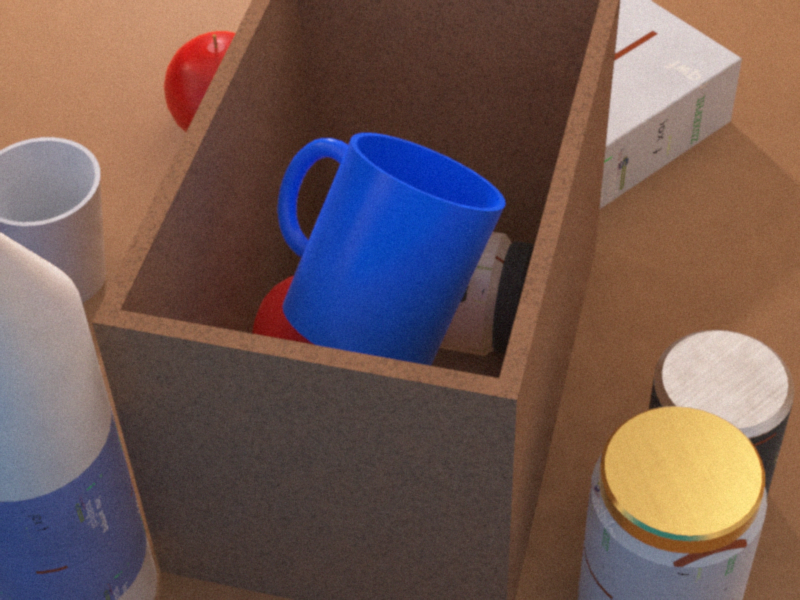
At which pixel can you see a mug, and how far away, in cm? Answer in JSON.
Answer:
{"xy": [385, 246], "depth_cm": 75.0}

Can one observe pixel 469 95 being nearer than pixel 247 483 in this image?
No

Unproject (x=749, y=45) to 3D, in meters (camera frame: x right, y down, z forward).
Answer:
(0.264, -0.192, 1.170)

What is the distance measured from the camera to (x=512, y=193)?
1.001 metres

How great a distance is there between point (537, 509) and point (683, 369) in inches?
5.26

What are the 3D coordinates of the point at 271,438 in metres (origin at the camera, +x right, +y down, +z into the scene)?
(-0.062, 0.067, 0.752)

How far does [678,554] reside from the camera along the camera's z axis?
2.447 ft

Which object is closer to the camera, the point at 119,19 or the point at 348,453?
the point at 348,453

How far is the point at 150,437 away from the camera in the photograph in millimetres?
779

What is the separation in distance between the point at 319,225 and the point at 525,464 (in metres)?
0.159

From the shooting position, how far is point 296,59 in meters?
0.944

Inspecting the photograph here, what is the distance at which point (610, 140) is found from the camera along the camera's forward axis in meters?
1.020

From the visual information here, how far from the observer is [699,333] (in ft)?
2.773

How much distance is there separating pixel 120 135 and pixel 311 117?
194 mm

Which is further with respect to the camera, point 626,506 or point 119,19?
point 119,19

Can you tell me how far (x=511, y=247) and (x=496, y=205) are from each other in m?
0.156

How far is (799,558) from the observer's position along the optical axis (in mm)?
877

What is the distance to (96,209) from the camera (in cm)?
97.0

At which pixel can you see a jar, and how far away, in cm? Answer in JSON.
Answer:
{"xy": [673, 510], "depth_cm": 74.4}
